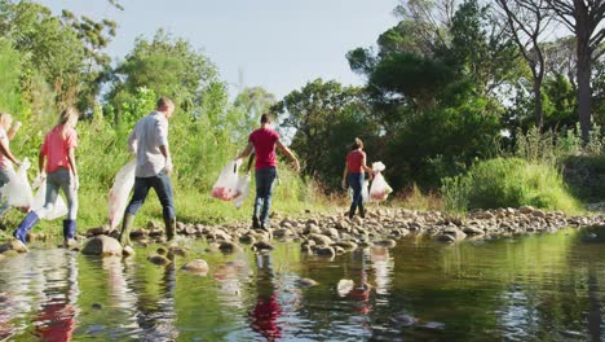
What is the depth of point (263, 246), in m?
8.164
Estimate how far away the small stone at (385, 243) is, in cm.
870.3
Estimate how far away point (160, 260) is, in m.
6.691
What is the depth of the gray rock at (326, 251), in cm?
744.1
